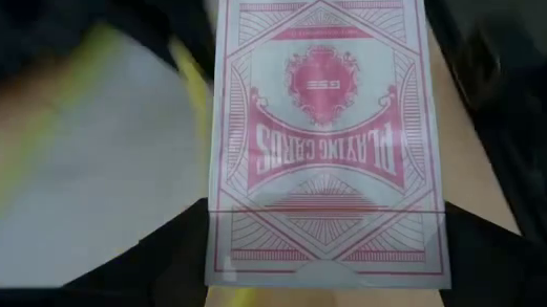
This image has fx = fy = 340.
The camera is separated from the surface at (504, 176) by 230 mm.
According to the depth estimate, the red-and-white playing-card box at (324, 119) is 105 mm from the camera.
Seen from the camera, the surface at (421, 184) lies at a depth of 98 mm.
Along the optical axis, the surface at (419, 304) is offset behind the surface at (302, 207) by 105 mm.
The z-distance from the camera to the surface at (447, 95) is 266 mm.
